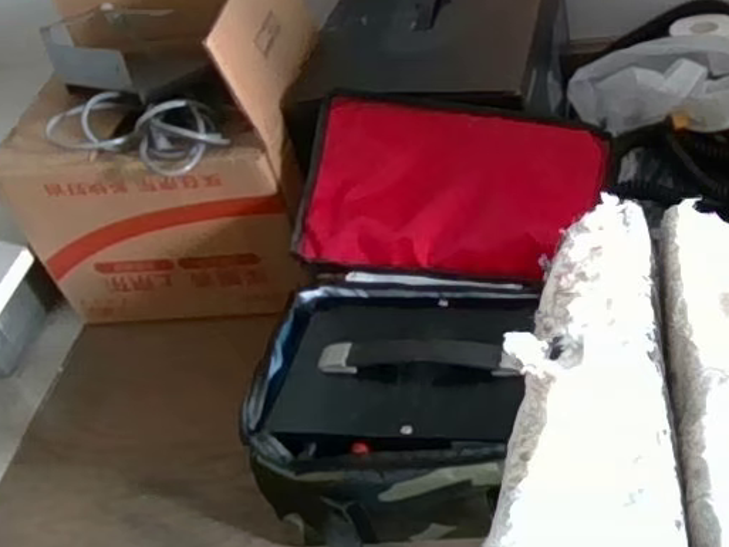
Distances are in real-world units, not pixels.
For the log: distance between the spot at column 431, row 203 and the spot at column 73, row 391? ~489 mm
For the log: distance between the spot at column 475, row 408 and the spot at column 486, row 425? ~21 mm
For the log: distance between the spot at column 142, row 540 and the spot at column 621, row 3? ~898 mm
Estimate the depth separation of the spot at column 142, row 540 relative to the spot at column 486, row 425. By about 201 mm.
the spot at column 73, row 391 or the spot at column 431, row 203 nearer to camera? The spot at column 431, row 203.
